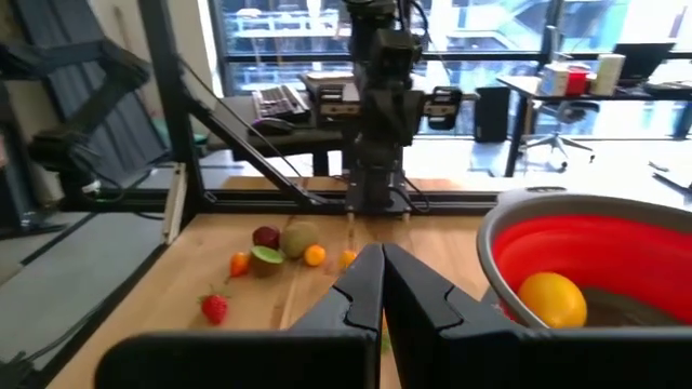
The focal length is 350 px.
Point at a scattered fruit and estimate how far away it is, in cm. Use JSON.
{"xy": [265, 257], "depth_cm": 50.9}
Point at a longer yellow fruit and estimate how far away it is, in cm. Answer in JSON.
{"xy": [551, 296], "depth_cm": 23.2}
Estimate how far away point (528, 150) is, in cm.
335.2
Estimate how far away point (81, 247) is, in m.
2.12
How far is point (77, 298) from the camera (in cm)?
172.3
